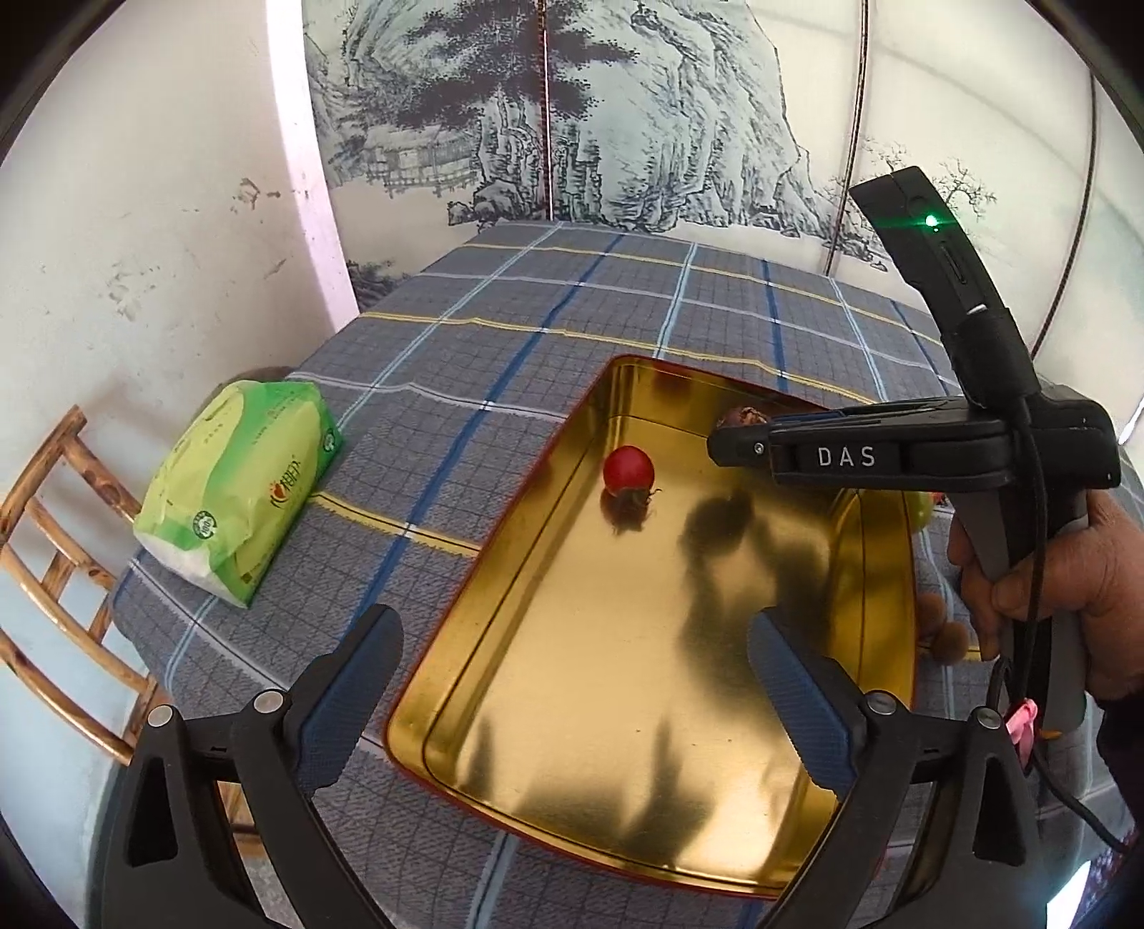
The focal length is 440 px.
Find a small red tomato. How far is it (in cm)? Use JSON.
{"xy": [629, 472], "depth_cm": 22.1}
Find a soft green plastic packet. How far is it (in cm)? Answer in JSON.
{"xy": [228, 492], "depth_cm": 17.9}
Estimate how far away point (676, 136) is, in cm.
51.0
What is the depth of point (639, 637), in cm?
18.9
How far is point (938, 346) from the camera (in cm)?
39.9
